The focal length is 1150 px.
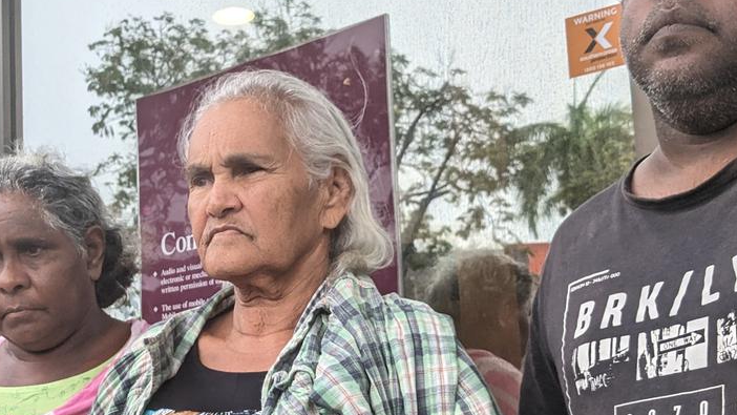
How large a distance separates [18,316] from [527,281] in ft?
3.66

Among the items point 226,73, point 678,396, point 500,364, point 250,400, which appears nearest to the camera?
point 678,396

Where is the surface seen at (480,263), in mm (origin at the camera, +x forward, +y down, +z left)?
(2559, 122, -244)

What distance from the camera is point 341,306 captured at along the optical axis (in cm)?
190

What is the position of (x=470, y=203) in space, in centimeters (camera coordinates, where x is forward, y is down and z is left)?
(260, -1, -23)

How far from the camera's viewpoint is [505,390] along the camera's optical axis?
2.42 metres

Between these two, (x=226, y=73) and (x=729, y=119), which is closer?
(x=729, y=119)

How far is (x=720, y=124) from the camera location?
1510mm

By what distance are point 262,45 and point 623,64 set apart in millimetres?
1129

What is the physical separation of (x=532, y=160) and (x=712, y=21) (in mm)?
1044

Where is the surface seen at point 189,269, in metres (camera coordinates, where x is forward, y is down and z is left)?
(3.16, 0.17, 0.49)

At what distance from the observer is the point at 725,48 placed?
1.47m

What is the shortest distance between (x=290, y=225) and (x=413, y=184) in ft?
2.44

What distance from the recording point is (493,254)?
253 cm

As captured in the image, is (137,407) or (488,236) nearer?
(137,407)

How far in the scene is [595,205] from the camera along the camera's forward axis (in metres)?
1.71

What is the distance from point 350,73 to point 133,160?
0.90m

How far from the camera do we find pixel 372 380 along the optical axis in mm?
1779

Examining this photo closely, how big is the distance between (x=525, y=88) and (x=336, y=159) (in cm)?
63

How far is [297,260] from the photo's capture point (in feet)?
6.69

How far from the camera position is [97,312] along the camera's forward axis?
106 inches

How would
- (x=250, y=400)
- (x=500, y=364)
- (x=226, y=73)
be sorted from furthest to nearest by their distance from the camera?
1. (x=226, y=73)
2. (x=500, y=364)
3. (x=250, y=400)
